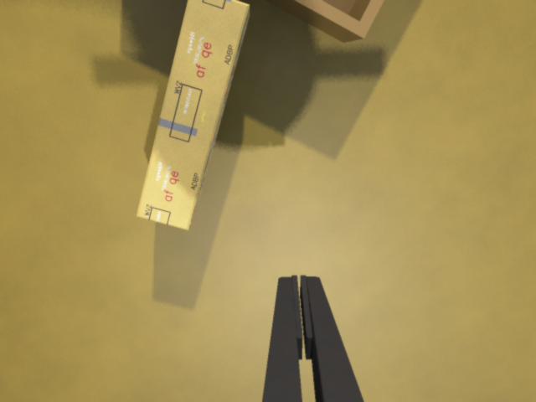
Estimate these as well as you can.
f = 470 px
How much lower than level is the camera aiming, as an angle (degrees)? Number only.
73

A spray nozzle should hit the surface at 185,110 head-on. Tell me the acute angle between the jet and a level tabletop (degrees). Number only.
90

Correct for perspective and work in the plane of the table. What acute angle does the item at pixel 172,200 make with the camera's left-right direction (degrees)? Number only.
73

